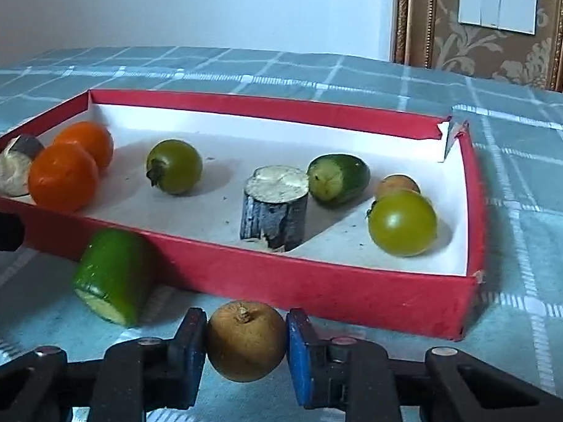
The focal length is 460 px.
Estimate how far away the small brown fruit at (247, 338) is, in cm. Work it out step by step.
True span: about 2.3 cm
Opposite edges: (247, 301), (247, 382)
Span in the image = 382 - 301 = 81 px
Depth = focal length * true span / span in the image = 460 * 2.3 / 81 = 13.1 cm
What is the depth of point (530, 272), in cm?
21.5
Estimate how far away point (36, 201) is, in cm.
25.8
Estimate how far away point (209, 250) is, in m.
0.190
